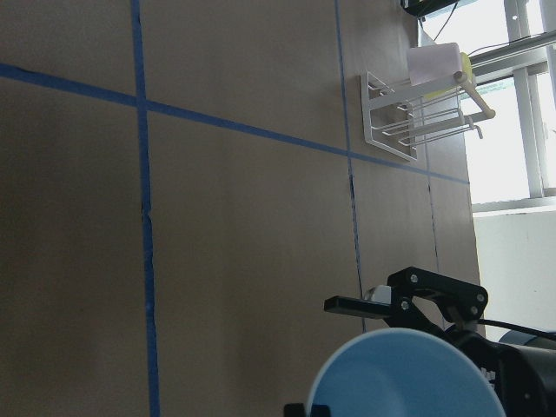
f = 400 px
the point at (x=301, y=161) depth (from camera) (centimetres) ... 57
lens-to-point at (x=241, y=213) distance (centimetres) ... 46
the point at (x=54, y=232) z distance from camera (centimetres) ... 30
